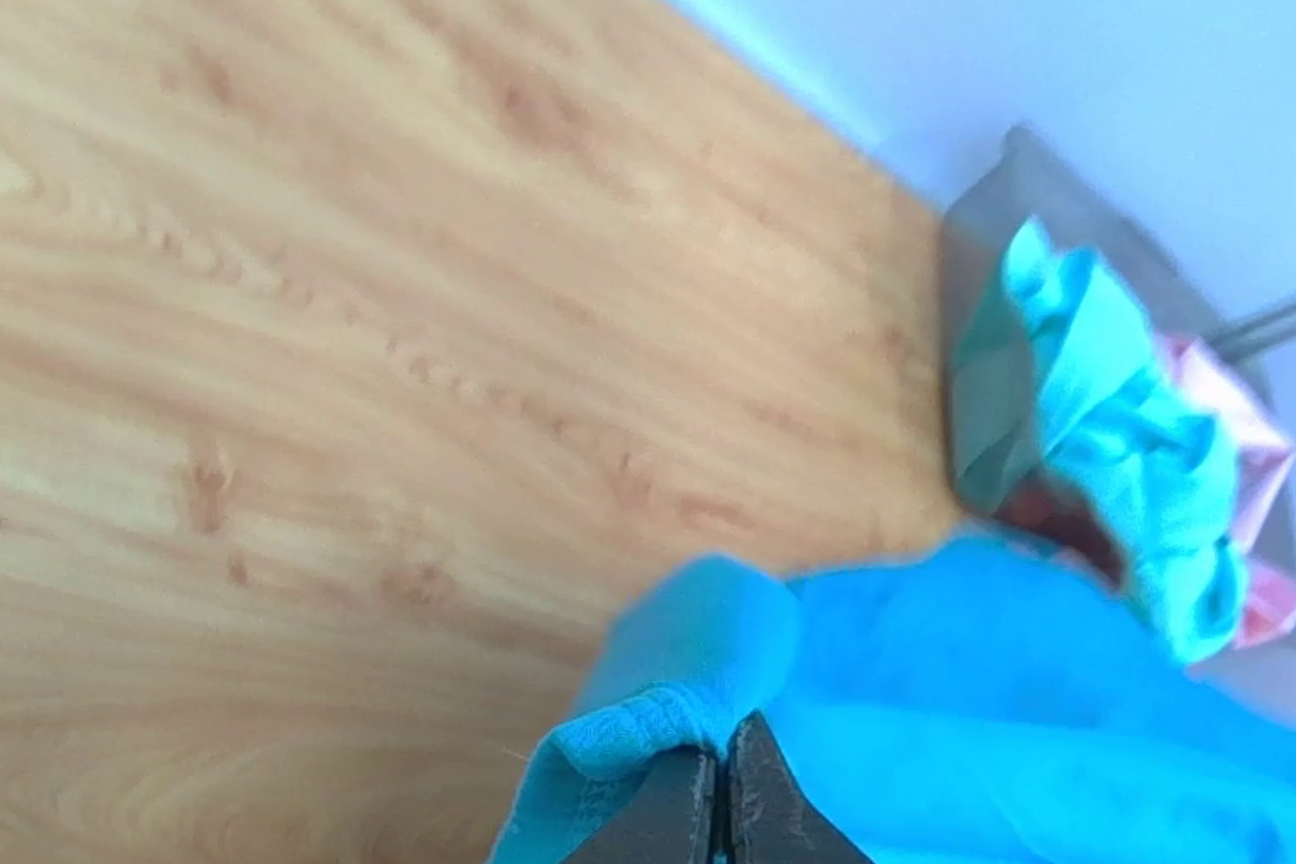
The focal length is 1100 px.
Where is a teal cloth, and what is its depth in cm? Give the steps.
Pixel: (1130, 443)
Edges: (1000, 273), (1244, 598)
Apparent size = √((1244 - 1000)² + (598 - 273)²) = 406 px
Physical size ≈ 26.9 cm
Distance = focal length × physical size / apparent size = 1100 × 26.9 / 406 = 72.9 cm
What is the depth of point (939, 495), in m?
0.748
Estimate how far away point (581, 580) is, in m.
0.513
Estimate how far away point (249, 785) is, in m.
0.384
